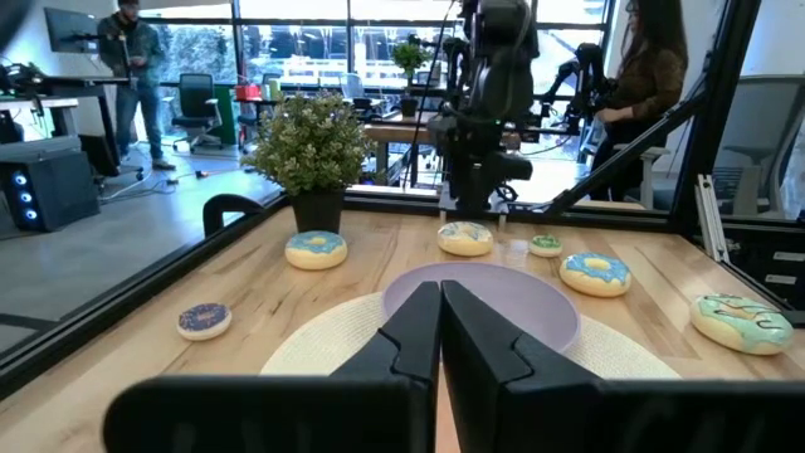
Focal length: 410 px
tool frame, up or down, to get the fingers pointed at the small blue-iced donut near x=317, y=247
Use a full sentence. In the tool frame, pointing straight at the small blue-iced donut near x=317, y=247 requires the gripper to move down.
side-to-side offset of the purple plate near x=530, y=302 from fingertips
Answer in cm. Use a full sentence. The lateral move that lines the hand up with the purple plate near x=530, y=302 is 12.8cm to the right.
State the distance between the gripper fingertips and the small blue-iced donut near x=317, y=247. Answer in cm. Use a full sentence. The small blue-iced donut near x=317, y=247 is located 44.6cm from the end effector's fingertips.
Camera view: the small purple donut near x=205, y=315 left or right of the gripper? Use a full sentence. To reach the small purple donut near x=205, y=315, the hand has to go left.
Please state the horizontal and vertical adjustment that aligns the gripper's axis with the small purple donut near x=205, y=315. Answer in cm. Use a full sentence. To center the small purple donut near x=205, y=315 on the tool axis, the gripper moves 20.8cm to the left and 15.8cm down.
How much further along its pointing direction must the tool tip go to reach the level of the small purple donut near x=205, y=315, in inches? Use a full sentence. The along-axis distance from the fingertips to the small purple donut near x=205, y=315 works out to 9.8in.
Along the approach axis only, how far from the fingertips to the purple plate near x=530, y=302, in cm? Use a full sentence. Depth-wise, along the approach, the purple plate near x=530, y=302 lies in front of the fingers by 30.5cm.
